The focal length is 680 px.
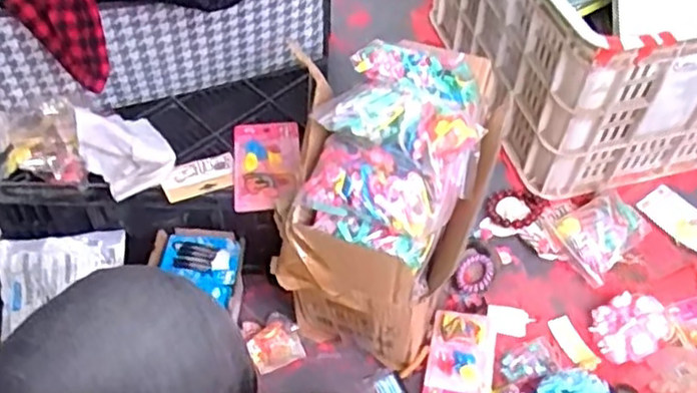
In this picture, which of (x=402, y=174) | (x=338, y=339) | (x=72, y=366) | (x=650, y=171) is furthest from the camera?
(x=650, y=171)

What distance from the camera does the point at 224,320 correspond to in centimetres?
40.4

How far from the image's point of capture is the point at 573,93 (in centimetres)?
88.4

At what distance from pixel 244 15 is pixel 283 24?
0.062 m

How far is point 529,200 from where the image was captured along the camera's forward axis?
3.337 ft

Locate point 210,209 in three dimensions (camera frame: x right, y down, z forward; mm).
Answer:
(-163, 15, 801)

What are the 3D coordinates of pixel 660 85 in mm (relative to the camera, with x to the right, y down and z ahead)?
(413, -146, 895)

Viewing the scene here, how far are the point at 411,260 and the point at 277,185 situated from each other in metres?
0.199

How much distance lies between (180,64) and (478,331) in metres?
0.501

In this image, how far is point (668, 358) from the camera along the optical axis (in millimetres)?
856

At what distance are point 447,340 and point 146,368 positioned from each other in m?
0.571

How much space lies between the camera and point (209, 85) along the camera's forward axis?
884 millimetres

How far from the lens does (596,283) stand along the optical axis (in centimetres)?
94.1

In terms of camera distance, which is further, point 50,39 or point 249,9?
point 249,9

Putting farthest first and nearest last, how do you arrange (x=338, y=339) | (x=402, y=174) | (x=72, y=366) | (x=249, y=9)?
(x=338, y=339) → (x=249, y=9) → (x=402, y=174) → (x=72, y=366)

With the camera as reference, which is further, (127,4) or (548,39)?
(548,39)

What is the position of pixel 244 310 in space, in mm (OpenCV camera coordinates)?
(-140, 154, 916)

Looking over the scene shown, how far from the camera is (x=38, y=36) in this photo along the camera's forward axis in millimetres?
719

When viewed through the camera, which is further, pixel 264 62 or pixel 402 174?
pixel 264 62

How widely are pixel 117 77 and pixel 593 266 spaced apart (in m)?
0.682

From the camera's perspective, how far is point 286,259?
71.1 cm

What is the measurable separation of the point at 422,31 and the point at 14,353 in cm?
111.4

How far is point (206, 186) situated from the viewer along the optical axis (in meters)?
0.801
